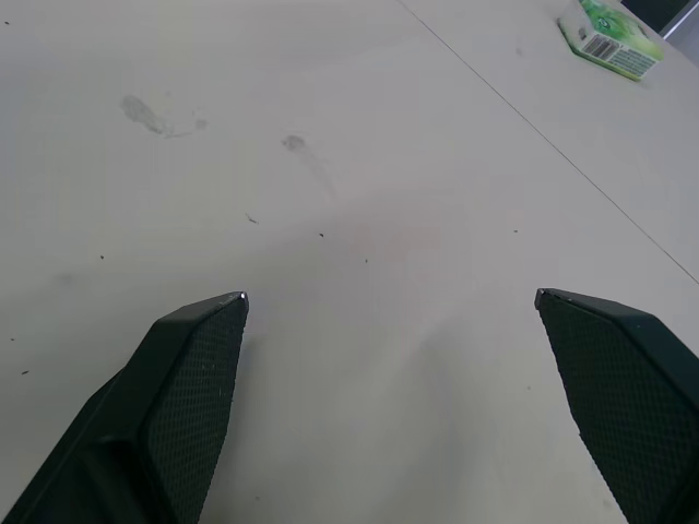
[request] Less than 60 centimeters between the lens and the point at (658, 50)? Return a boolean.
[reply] true
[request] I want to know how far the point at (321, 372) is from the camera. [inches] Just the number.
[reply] 4.8
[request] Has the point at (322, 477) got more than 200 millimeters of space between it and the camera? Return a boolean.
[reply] false
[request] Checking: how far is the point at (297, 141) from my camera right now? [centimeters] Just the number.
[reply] 16.8
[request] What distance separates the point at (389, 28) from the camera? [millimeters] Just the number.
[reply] 252
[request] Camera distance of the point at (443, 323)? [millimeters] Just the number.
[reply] 147
